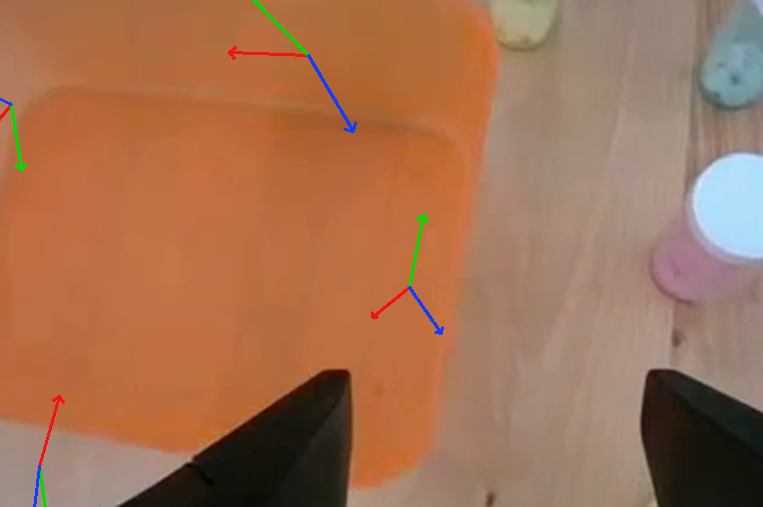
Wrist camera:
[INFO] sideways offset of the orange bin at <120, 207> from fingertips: left 4.6 in
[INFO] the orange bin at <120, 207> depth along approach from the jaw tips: 6.2 in
